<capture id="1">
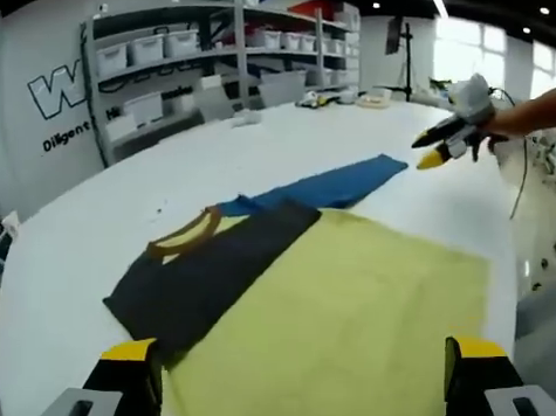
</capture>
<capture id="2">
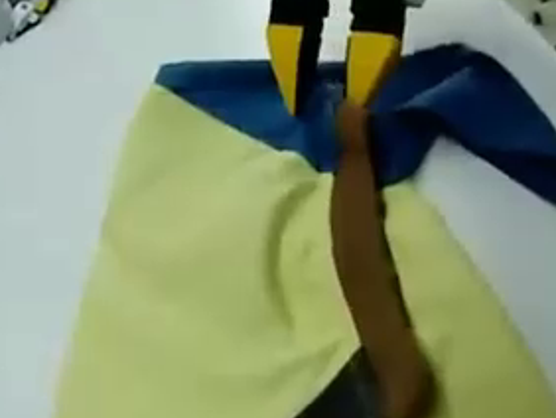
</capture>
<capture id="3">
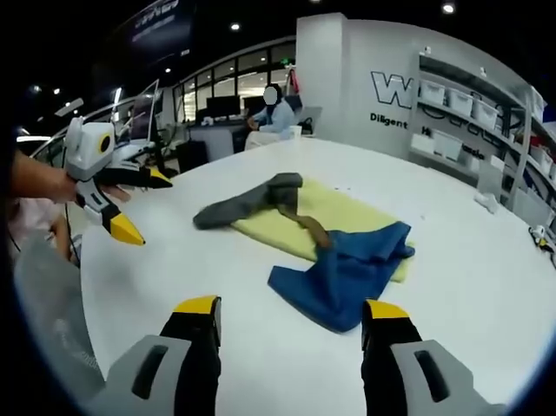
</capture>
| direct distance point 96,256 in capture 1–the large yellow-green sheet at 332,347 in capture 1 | 0.405 m |
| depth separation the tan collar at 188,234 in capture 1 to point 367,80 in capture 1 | 4.117 m |
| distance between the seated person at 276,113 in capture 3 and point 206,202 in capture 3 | 1.809 m |
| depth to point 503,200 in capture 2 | 0.166 m |
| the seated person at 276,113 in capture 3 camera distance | 1.809 m |
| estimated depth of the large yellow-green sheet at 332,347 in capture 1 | 0.198 m |
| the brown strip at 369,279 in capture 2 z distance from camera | 0.155 m |
